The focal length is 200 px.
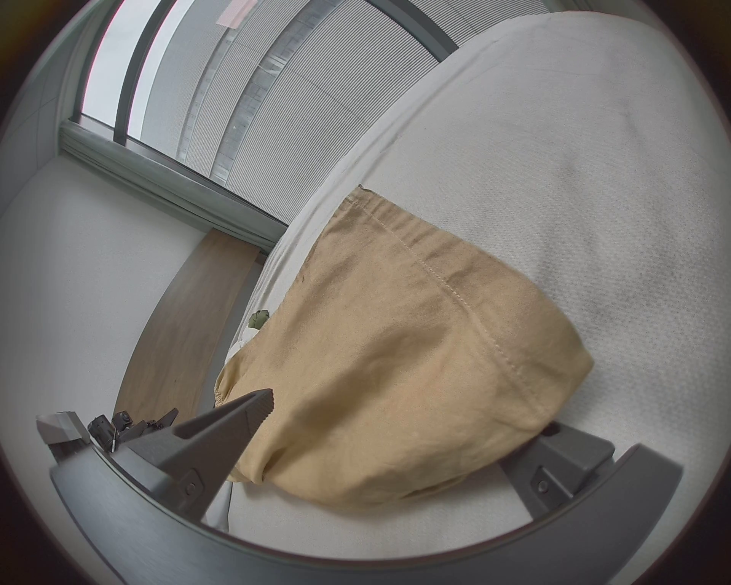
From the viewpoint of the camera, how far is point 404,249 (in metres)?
0.115

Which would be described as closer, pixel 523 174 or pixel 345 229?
pixel 523 174

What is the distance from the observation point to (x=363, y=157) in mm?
423

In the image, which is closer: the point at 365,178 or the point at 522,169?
the point at 522,169

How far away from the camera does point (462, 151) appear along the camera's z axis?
139mm

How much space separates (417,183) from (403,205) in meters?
0.028

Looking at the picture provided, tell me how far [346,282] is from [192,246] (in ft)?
4.875

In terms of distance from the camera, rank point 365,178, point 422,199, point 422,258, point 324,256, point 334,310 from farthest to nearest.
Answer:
point 365,178 → point 324,256 → point 422,199 → point 334,310 → point 422,258

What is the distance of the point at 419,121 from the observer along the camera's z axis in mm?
252

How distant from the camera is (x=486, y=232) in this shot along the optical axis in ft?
0.307

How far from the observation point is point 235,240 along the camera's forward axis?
1212mm

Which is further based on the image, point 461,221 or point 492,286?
point 461,221

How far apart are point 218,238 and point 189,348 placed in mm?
759

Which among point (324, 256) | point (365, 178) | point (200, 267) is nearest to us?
point (324, 256)

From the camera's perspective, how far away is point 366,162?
36.4 cm

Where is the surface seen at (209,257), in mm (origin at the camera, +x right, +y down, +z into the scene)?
(-975, -225, 1036)

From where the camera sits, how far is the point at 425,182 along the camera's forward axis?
0.164 m

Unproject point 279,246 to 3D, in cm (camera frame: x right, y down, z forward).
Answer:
(-45.1, -24.6, 98.2)

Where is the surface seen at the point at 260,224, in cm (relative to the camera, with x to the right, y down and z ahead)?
(-68.0, -45.2, 115.8)

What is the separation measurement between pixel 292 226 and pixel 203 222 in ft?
2.278

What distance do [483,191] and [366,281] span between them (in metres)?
0.096

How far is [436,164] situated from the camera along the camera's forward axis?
16.3cm

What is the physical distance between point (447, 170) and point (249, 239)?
1406 mm
